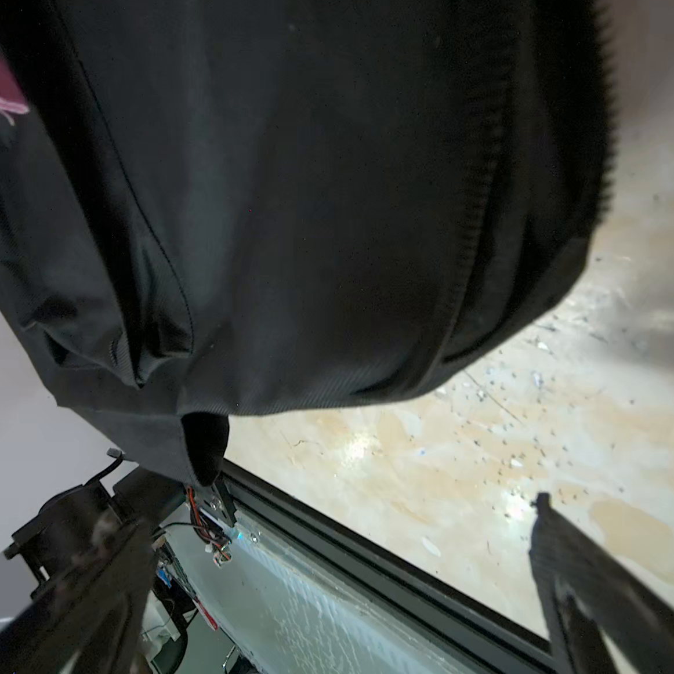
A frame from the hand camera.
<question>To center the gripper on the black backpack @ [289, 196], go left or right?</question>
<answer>left</answer>
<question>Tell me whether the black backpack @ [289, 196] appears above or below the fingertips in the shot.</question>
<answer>above</answer>
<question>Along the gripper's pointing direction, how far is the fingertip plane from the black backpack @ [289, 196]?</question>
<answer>0.049 metres</answer>
